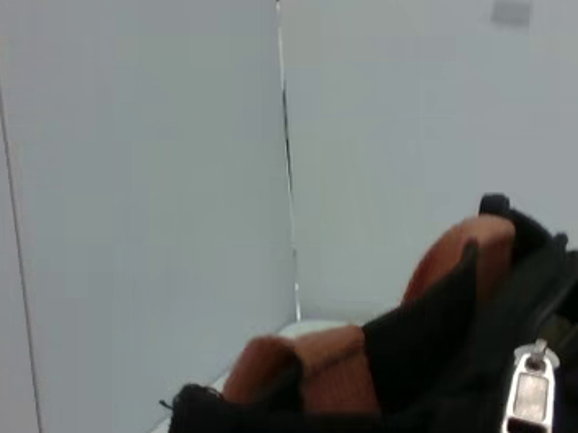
Please determine whether the point at (x=178, y=101) is closer to the camera than the point at (x=357, y=90).
Answer: Yes
Next, the distance between the point at (x=425, y=33) and the point at (x=357, y=90).
Answer: 73 mm
I'm wondering how far the point at (x=178, y=101) is from the point at (x=78, y=262).
Answer: 164 mm
Please identify which of the point at (x=425, y=33) and the point at (x=139, y=336) is nearest the camera.
Answer: The point at (x=139, y=336)
Does the point at (x=78, y=262) sit beyond the 1500 mm mark from the camera?
Answer: No
How far is the point at (x=129, y=43) from where the picture was taken?
Answer: 637 mm
